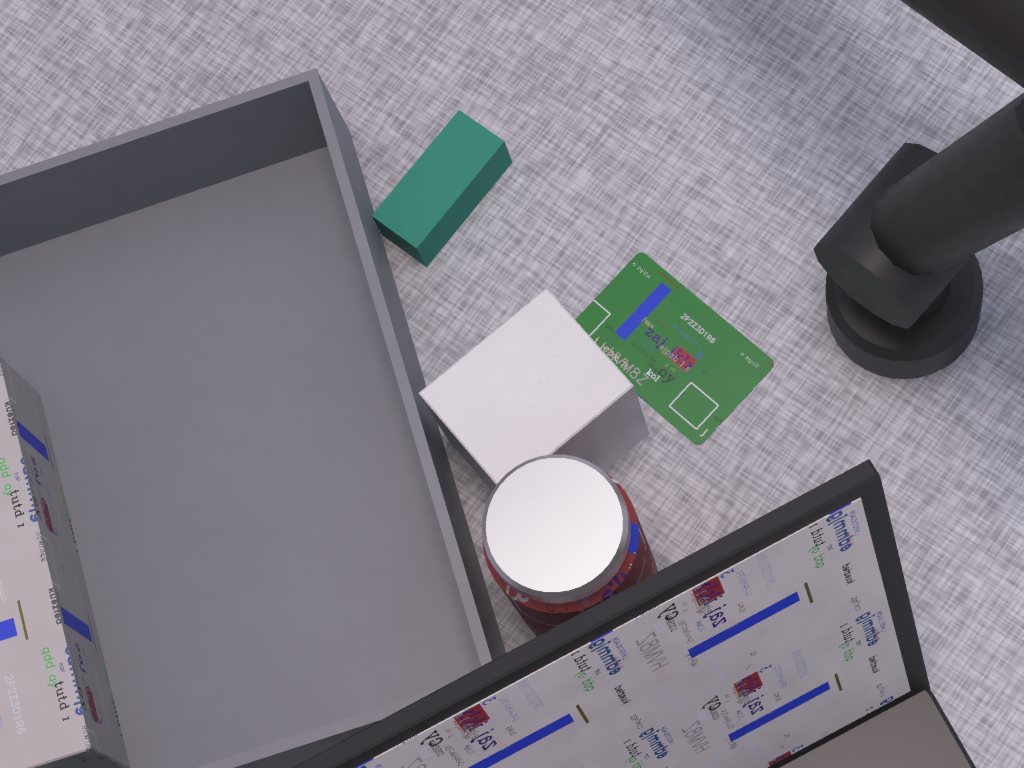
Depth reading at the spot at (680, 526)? 106.8 cm
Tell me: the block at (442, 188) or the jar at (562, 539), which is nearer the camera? the jar
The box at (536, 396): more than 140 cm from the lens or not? no
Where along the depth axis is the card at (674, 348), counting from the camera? 109.2 cm
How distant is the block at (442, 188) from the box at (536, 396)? 14.1 cm
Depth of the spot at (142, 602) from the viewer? 109.1 cm
